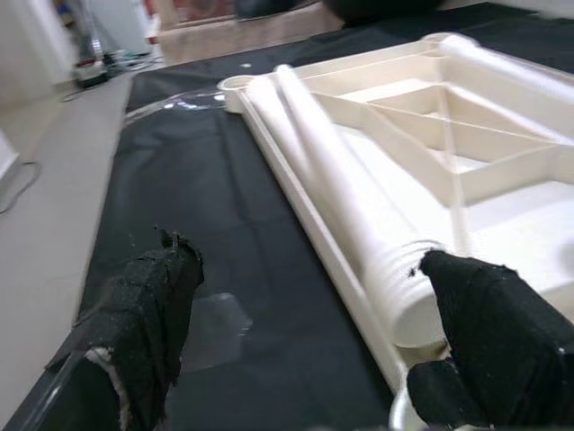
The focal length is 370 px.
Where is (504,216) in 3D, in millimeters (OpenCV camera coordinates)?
(172, 1, 289)

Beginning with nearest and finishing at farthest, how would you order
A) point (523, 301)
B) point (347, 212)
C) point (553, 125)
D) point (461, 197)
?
point (523, 301)
point (347, 212)
point (461, 197)
point (553, 125)

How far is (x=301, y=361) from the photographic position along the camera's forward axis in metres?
0.223

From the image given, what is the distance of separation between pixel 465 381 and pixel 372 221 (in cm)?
13.5

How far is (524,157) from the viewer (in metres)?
0.304

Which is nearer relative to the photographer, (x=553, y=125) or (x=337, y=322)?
(x=337, y=322)

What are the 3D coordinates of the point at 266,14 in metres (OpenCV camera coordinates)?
(-0.056, -0.564, 1.035)

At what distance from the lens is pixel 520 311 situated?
0.067m

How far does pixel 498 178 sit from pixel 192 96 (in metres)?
0.461

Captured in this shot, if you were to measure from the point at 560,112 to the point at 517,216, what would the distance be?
0.525ft

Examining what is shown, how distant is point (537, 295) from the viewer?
0.071 metres

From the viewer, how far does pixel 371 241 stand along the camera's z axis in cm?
20.4

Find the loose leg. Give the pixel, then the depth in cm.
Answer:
(359, 215), 22.4 cm

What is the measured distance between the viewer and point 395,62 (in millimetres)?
525

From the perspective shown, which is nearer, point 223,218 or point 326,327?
point 326,327

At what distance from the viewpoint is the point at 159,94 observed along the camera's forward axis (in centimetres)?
62.2

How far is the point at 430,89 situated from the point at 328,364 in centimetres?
34.9

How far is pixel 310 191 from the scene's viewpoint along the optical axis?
0.294 metres
